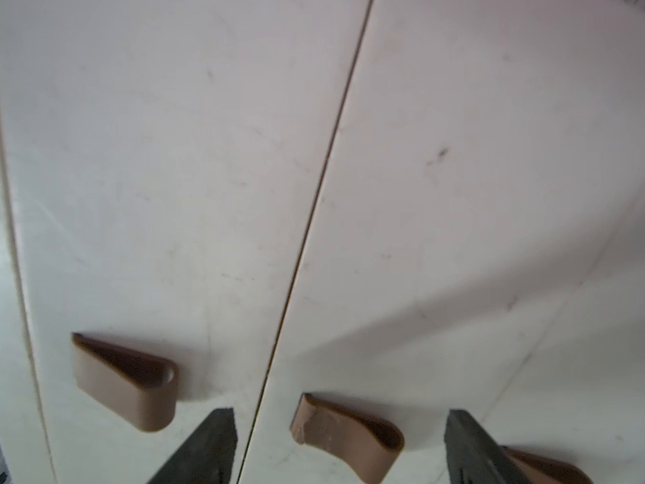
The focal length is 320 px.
<question>Please tell me the depth of pixel column 335, row 289 as seen from the camera. Use inches. Tell me briefly.</question>
<answer>3.6 inches from the camera.</answer>
<question>Range to pixel column 128, row 388 (inches)? Tell me briefly.</question>
<answer>Depth: 4.0 inches.</answer>
<question>Distance from camera: which is greater, pixel column 547, row 348 or pixel column 346, row 100? Answer in a sentence.</question>
<answer>Pixel column 547, row 348 lies farther out.</answer>
<question>In this picture, how far from the camera is pixel column 456, row 129 (inches)? Answer in a sentence.</question>
<answer>It's 2.8 inches away.</answer>
